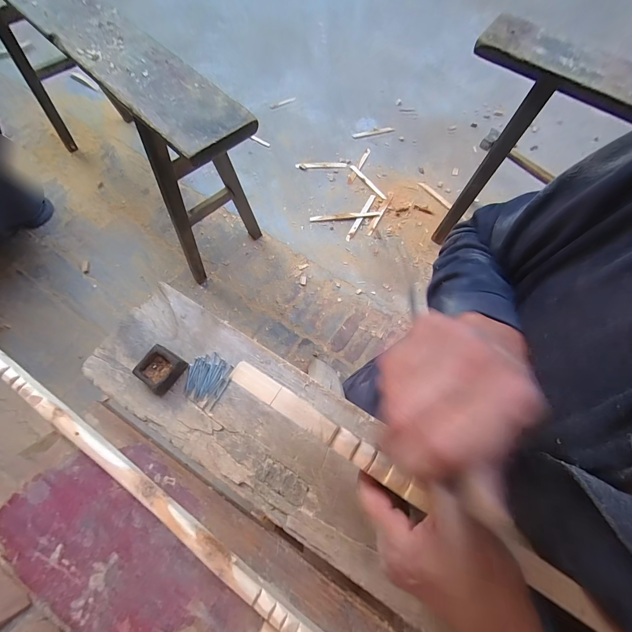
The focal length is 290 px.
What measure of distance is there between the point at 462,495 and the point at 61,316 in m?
1.206

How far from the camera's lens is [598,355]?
19.7 cm

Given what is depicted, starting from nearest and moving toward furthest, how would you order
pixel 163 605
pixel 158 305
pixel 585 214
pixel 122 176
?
pixel 585 214 < pixel 163 605 < pixel 158 305 < pixel 122 176

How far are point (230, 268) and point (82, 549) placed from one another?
80.5 cm

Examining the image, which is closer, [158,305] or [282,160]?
[158,305]

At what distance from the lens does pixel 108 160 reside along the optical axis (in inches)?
48.36

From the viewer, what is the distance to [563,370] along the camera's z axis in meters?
0.216

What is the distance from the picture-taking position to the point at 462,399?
0.154 m

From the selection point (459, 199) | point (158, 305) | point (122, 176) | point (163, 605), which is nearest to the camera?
point (163, 605)

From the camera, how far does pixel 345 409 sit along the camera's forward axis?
38.2cm

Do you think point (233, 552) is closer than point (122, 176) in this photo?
Yes

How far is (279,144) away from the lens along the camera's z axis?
4.170 ft

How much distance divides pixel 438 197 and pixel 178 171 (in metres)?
0.998

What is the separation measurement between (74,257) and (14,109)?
987 mm

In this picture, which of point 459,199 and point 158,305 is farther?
point 459,199

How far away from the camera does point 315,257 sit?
3.381 ft

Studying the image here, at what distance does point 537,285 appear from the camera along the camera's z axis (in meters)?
0.259

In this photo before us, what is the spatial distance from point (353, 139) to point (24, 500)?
1493mm

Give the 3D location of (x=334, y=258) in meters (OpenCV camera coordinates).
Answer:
(0.067, -0.205, 1.035)

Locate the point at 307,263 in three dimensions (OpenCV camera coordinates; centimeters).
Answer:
(-3.0, -18.2, 102.0)

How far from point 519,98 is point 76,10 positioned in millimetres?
1926

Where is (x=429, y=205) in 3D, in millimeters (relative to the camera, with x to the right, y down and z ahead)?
(462, -447, 1184)

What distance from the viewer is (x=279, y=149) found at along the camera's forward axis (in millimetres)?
1267
